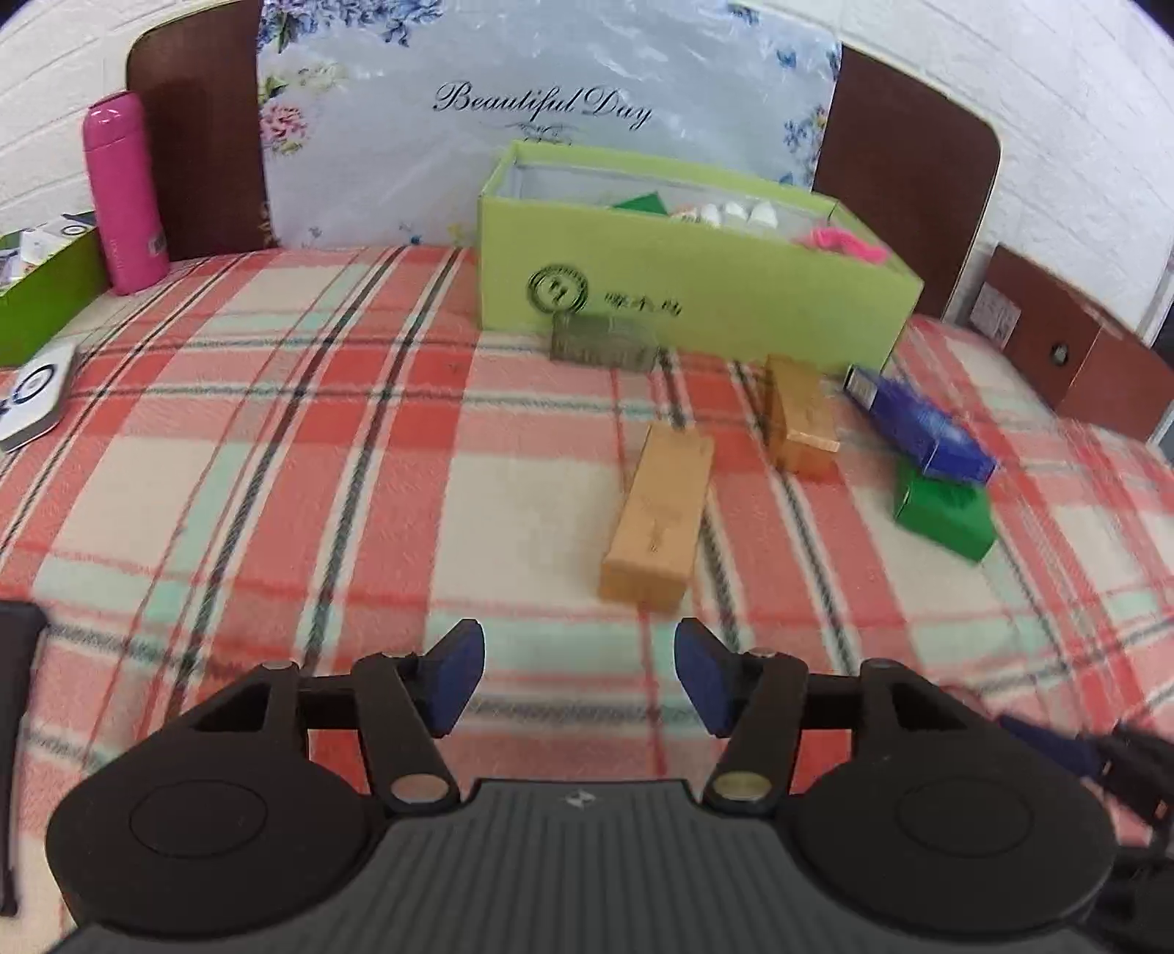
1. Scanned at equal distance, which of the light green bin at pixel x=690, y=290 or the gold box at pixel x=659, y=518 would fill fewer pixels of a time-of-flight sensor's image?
the gold box
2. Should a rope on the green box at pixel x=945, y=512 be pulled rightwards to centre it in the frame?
no
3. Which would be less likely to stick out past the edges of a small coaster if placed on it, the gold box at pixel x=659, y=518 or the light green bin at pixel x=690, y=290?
the gold box
